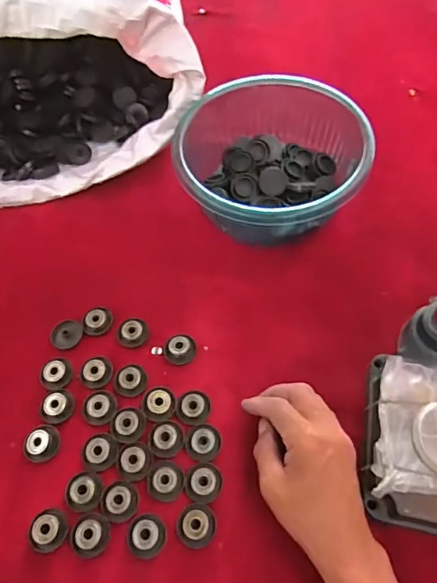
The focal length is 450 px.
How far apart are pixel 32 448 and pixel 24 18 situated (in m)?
0.43

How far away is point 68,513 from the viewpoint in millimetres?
387

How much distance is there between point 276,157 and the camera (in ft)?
1.88

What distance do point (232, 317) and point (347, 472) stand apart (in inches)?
7.63

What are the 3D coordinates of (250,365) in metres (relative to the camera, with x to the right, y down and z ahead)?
(0.031, 0.073, 0.445)

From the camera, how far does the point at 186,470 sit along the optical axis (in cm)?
39.8

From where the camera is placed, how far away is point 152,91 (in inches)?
24.68

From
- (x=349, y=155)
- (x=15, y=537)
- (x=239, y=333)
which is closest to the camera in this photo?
(x=15, y=537)

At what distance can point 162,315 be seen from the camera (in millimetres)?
489

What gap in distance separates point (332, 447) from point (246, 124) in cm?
40.6

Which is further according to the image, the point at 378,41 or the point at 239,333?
the point at 378,41

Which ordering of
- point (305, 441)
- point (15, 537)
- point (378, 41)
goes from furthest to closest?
point (378, 41) > point (15, 537) > point (305, 441)

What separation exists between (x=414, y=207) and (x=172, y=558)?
46.7 cm

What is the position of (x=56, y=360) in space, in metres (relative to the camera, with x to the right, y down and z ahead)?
(-0.165, 0.070, 0.460)

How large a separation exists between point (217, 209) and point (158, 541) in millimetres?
305

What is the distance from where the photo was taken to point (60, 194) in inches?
22.33

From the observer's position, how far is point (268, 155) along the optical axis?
56.1 centimetres

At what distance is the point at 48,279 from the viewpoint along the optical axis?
20.93 inches

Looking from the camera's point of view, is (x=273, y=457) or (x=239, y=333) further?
(x=239, y=333)

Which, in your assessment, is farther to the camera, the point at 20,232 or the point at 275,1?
the point at 275,1

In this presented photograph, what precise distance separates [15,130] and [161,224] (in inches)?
9.79

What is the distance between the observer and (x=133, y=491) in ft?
1.29

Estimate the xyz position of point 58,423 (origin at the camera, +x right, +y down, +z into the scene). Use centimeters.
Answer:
(-15.3, 12.6, 43.1)
